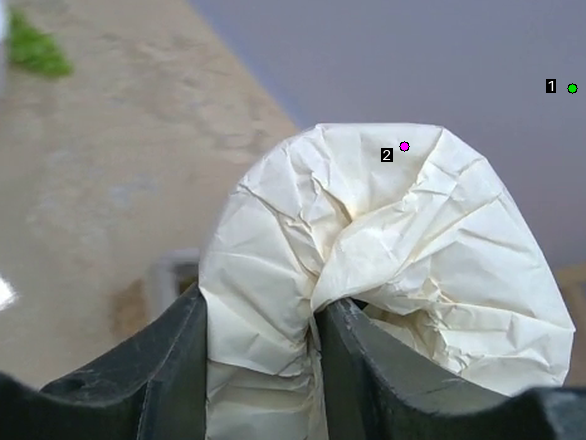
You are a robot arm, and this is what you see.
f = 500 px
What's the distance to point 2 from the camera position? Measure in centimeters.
13.7 cm
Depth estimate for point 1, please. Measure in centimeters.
51.1 cm
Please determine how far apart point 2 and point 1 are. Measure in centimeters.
46.5 cm
